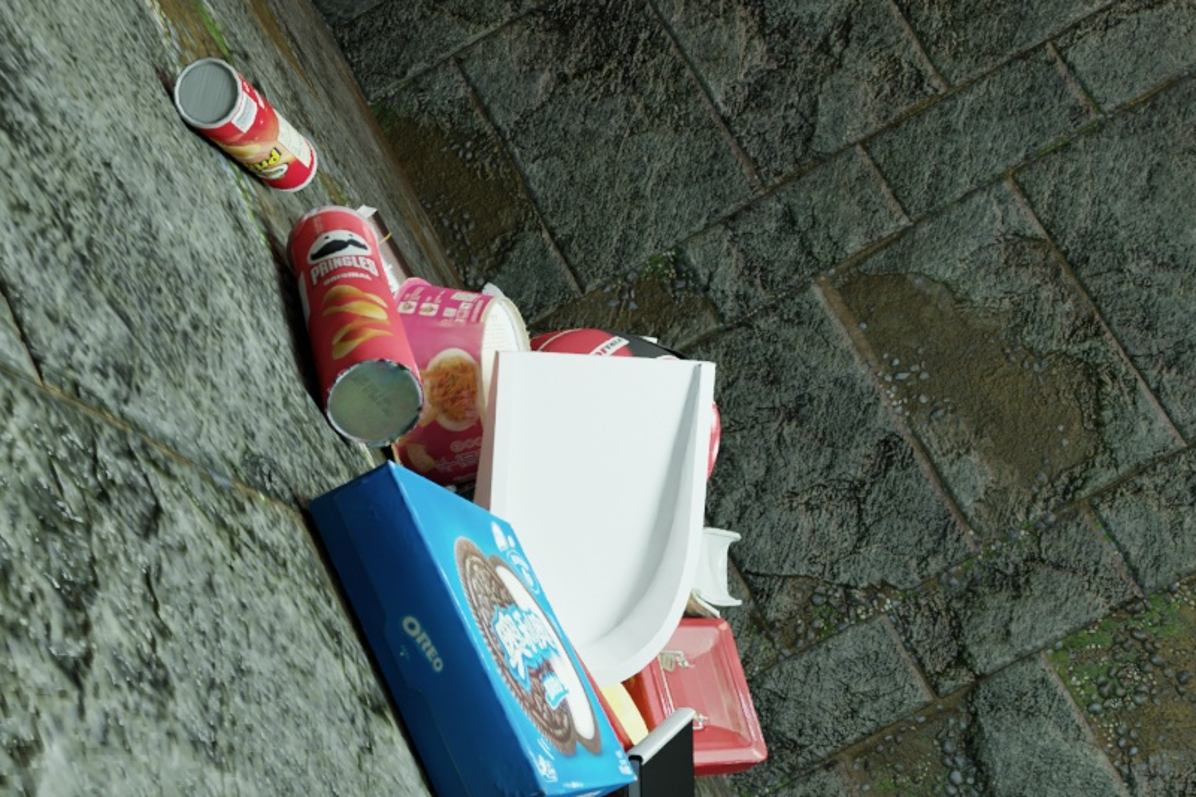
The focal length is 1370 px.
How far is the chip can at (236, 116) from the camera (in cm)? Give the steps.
Opposite edges: (182, 70), (303, 187)
True span across the view ≈ 13.2 cm
Apparent span = sqrt((303 - 182)^2 + (187 - 70)^2) = 168 px
Distance from the camera = focal length * true span / apparent span = 1370 * 13.2 / 168 = 107.6 cm
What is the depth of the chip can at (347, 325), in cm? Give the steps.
Opposite edges: (329, 205), (381, 447)
True span across the view ≈ 17.9 cm
Apparent span = sqrt((381 - 329)^2 + (447 - 205)^2) = 248 px
Distance from the camera = focal length * true span / apparent span = 1370 * 17.9 / 248 = 98.9 cm
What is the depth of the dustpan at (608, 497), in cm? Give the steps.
Opposite edges: (602, 357), (604, 686)
True span across the view ≈ 25.7 cm
Apparent span = sqrt((604 - 602)^2 + (686 - 357)^2) = 329 px
Distance from the camera = focal length * true span / apparent span = 1370 * 25.7 / 329 = 107.0 cm
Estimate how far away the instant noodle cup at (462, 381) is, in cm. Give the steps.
Opposite edges: (455, 289), (453, 486)
True span across the view ≈ 15.9 cm
Apparent span = sqrt((455 - 453)^2 + (486 - 289)^2) = 197 px
Distance from the camera = focal length * true span / apparent span = 1370 * 15.9 / 197 = 110.6 cm
